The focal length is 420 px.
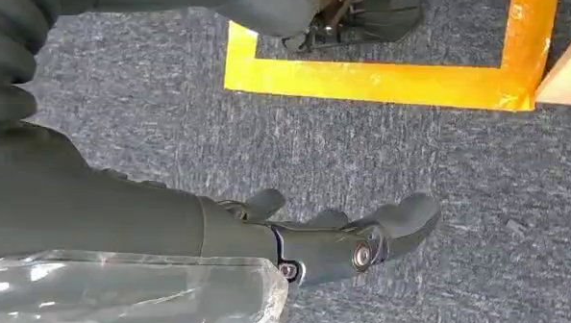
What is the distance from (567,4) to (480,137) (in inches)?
8.59

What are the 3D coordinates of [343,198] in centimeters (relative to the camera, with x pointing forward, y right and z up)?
(67.8, 9.6, -6.0)

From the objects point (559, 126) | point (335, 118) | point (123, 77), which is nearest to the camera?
point (559, 126)

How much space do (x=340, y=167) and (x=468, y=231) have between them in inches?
8.59

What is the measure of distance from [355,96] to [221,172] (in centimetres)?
28.8

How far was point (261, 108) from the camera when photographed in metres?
0.74

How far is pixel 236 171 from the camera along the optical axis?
769mm

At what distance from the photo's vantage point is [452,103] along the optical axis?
596 millimetres

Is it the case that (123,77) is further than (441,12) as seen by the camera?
Yes

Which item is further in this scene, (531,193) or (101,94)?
(101,94)

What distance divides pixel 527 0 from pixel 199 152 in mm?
604

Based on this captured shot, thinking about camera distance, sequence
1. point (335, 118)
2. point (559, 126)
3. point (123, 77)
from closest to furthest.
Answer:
point (559, 126)
point (335, 118)
point (123, 77)

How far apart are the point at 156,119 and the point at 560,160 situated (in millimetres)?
711

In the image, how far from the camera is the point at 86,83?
93.0cm

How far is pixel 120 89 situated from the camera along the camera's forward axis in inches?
35.00

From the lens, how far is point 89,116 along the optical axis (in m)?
0.93

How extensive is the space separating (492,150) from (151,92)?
0.64 m

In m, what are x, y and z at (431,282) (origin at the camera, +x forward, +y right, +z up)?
(0.620, 0.221, -0.183)

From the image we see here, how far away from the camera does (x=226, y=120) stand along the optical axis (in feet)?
2.55

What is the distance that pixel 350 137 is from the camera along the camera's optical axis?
67.0cm

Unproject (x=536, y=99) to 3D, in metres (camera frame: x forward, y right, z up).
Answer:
(0.530, 0.342, 0.084)

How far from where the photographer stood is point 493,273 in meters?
0.58
